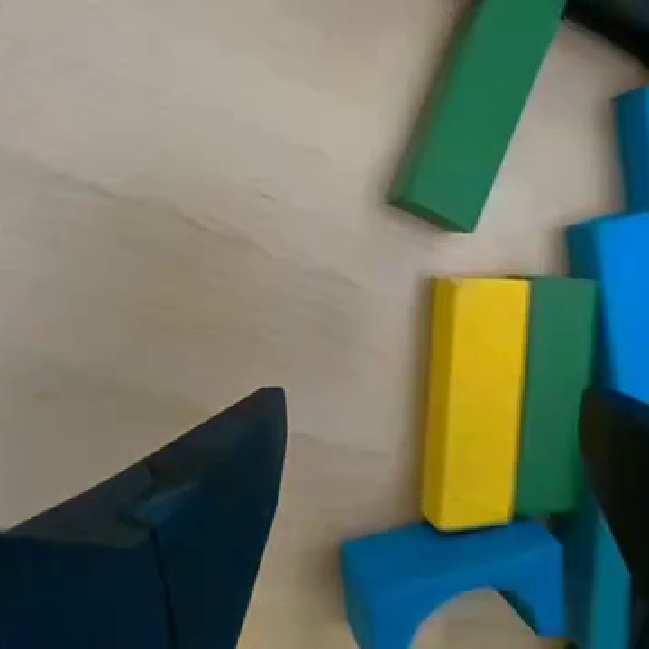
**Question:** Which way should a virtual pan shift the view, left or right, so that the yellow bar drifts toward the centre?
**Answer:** Right.

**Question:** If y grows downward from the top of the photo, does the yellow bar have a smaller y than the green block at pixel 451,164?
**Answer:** No.

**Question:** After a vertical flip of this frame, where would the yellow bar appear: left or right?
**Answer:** Right.

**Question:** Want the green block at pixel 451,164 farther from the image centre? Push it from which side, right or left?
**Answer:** Left.

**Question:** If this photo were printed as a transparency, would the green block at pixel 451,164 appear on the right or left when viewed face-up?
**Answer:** Right.

